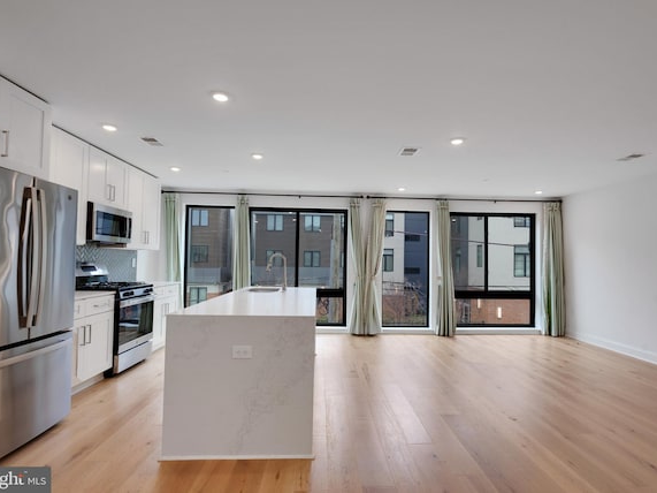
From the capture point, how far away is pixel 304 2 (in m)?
1.68

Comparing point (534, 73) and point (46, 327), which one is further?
point (46, 327)

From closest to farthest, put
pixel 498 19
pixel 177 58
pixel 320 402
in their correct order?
pixel 498 19, pixel 177 58, pixel 320 402

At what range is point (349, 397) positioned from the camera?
11.1 feet

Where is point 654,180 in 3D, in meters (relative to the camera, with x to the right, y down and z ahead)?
(4.28, -0.87, 4.61)

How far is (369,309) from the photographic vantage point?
6.20 m

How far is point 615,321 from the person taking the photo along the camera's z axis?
5.21m

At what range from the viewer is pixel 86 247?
4.38 metres

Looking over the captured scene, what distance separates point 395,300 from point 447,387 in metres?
2.99

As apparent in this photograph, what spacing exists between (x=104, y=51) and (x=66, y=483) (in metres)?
2.49

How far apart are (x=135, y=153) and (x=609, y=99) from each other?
4552mm

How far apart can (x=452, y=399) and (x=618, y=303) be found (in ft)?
11.9

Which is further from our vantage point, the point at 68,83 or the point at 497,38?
the point at 68,83

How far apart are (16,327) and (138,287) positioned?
6.39 ft

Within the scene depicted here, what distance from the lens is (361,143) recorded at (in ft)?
11.8

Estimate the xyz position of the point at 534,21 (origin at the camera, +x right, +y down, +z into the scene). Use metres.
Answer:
(1.02, -1.11, 1.75)

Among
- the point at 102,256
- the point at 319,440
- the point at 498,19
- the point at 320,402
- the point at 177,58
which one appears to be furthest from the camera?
the point at 102,256

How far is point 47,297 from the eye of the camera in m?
2.65

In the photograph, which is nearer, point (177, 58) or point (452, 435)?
point (177, 58)

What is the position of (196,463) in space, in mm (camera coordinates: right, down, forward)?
(-827, 1361, 2288)

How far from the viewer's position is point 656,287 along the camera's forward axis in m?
4.57

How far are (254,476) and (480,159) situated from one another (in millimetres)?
3743

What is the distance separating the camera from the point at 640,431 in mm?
2716
